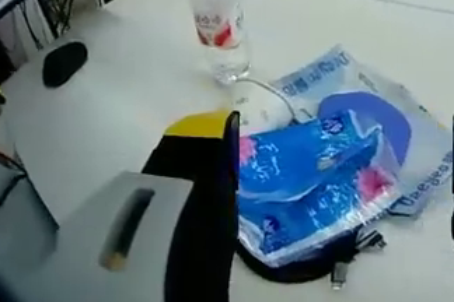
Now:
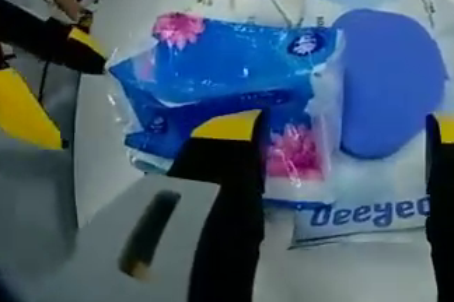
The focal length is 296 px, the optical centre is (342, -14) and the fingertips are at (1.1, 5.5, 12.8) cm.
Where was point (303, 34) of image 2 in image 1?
[328, 120]
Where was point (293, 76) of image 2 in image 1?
[355, 143]
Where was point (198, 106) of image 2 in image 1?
[312, 191]
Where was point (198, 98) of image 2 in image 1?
[317, 182]
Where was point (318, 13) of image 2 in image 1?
[299, 106]
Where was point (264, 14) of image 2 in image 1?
[284, 117]
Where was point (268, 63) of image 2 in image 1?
[335, 144]
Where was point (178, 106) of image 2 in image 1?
[298, 200]
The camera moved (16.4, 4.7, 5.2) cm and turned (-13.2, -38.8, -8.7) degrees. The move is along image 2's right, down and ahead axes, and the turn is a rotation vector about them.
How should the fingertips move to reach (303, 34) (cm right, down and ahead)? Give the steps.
Same point in image 1: (328, 120)
Lens distortion: large, but it has little effect on this depth
Corrected for the turn = (328, 120) rotated by (13.2, 38.8, 8.7) degrees = (529, 73)
Shift in x = 529 - 303 = 226 px
Pixels from centre = 529 - 342 = 187 px
Depth = (focal length * move right - pixels from centre * move ahead) / shift = (296 * 16.4 - 187 * 5.2) / 226 = (4854.4 - 972.4) / 226 = 3882 / 226 = 17.2 cm
Right of the camera = (x - centre x) * depth / focal length = (303 - 342) * 17.2 / 296 = -2.3 cm
Down from the camera = (y - centre y) * depth / focal length = (34 - (-14)) * 17.2 / 296 = 2.8 cm
From the fingertips = (right, down, depth) - fingertips = (-2.3, 2.8, 17.2) - (1.1, 5.5, 12.8) = (-3.4, -2.7, 4.4) cm
Between the fingers? no
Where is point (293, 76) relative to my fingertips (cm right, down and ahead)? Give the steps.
Same point in image 1: (355, 143)
Lens distortion: large, but it has little effect on this depth
Corrected for the turn = (355, 143) rotated by (13.2, 38.8, 8.7) degrees = (559, 109)
Shift in x = 559 - 293 = 266 px
Pixels from centre = 559 - 342 = 217 px
Depth = (focal length * move right - pixels from centre * move ahead) / shift = (296 * 16.4 - 217 * 5.2) / 266 = (4854.4 - 1128.4) / 266 = 3726 / 266 = 14.0 cm
Right of the camera ≈ -2.4 cm
Down from the camera ≈ 4.4 cm
From the fingertips = (right, down, depth) - fingertips = (-2.4, 4.4, 14.0) - (1.1, 5.5, 12.8) = (-3.5, -1.1, 1.2) cm
Between the fingers? maybe
